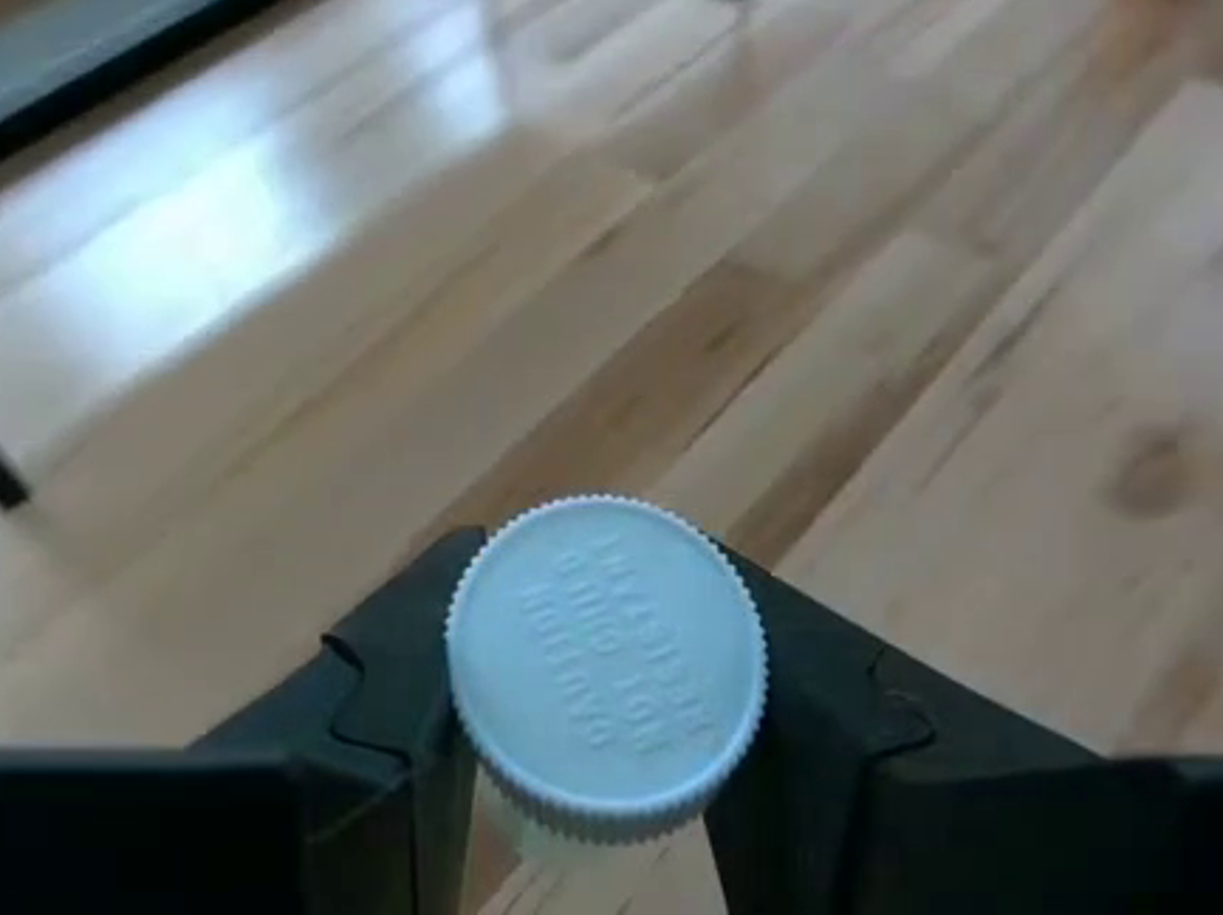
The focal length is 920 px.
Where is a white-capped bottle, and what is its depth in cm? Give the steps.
Pixel: (605, 662)
Endpoints: (538, 509), (682, 822)
Size in the image = √((682 - 538)² + (822 - 509)²) = 345 px
Actual size ≈ 2.7 cm
Distance from the camera = focal length · actual size / size in the image = 920 · 2.7 / 345 = 7.2 cm
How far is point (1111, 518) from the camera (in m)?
0.250
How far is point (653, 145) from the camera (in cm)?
38.1
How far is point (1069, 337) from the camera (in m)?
0.291
